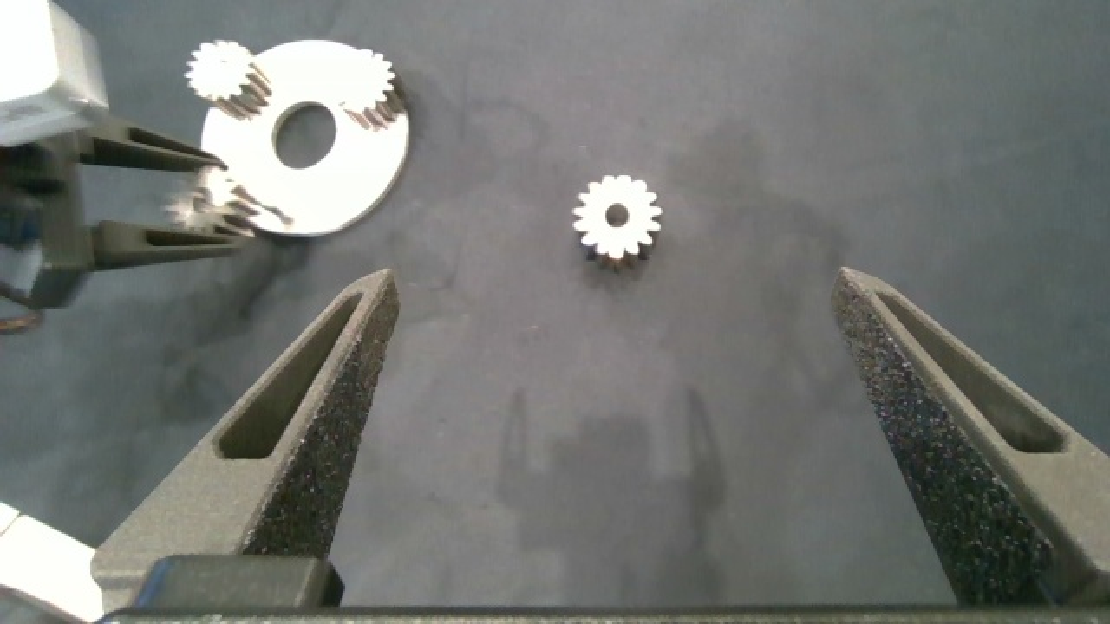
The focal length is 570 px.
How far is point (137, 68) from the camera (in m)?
0.406
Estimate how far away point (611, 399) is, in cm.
33.9
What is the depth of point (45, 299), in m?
0.251
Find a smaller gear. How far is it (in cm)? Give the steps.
Position in the image: (372, 106)
Endpoints: (364, 127), (388, 60)
Apparent size = sqrt((388 - 364)^2 + (127 - 60)^2) = 71 px
Real size: about 4.5 cm
Depth = focal length * real size / apparent size = 570 * 4.5 / 71 = 36.1 cm
